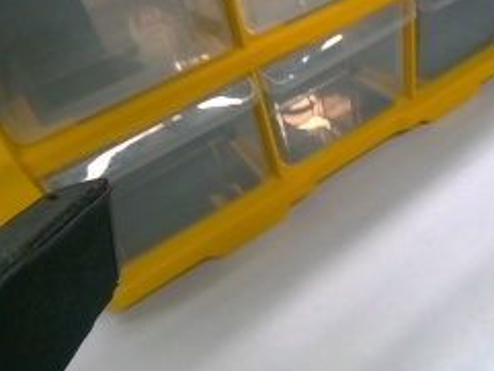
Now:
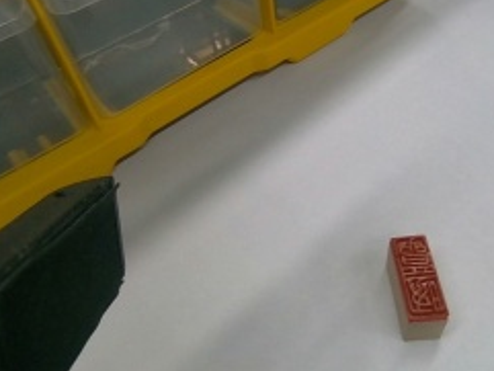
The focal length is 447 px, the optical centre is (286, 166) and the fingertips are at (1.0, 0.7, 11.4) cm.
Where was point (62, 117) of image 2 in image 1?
[249, 169]
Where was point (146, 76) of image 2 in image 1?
[315, 136]
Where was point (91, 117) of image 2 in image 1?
[276, 169]
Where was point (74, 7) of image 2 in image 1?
[285, 88]
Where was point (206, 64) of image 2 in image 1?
[360, 126]
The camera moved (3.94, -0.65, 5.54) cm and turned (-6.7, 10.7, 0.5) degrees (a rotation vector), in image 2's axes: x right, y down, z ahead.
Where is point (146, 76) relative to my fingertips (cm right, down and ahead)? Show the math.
Match in image 1: (315, 136)
Lens distortion: small
Without the rotation = (315, 136) rotated by (6.7, -10.7, -0.5) degrees = (230, 82)
Shift in x = 230 - 146 = 84 px
Pixels from centre = 230 - 286 = -56 px
Depth = (focal length · move right - pixels from centre · move ahead) / shift = (447 · 3.94 - (-56) · 5.54) / 84 = (1761.18 - (-310.24)) / 84 = 2071.42 / 84 = 24.7 cm
Right of the camera = (x - centre x) · depth / focal length = (146 - 286) · 24.7 / 447 = -7.7 cm
Down from the camera = (y - centre y) · depth / focal length = (76 - 166) · 24.7 / 447 = -5.0 cm
Offset = (right, down, depth) - fingertips = (-7.7, -5.0, 24.7) - (1.0, 0.7, 11.4) = (-8.7, -5.7, 13.3) cm
Between the fingers? no
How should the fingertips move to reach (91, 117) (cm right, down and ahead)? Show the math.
Match in image 1: (276, 169)
Lens distortion: small
Without the rotation = (276, 169) rotated by (6.7, -10.7, -0.5) degrees = (191, 116)
Shift in x = 191 - 91 = 100 px
Pixels from centre = 191 - 286 = -95 px
Depth = (focal length · move right - pixels from centre · move ahead) / shift = (447 · 3.94 - (-95) · 5.54) / 100 = (1761.18 - (-526.3)) / 100 = 2287.48 / 100 = 22.9 cm
Right of the camera = (x - centre x) · depth / focal length = (91 - 286) · 22.9 / 447 = -10.0 cm
Down from the camera = (y - centre y) · depth / focal length = (117 - 166) · 22.9 / 447 = -2.5 cm
Offset = (right, down, depth) - fingertips = (-10.0, -2.5, 22.9) - (1.0, 0.7, 11.4) = (-11.0, -3.2, 11.5) cm
Between the fingers? no
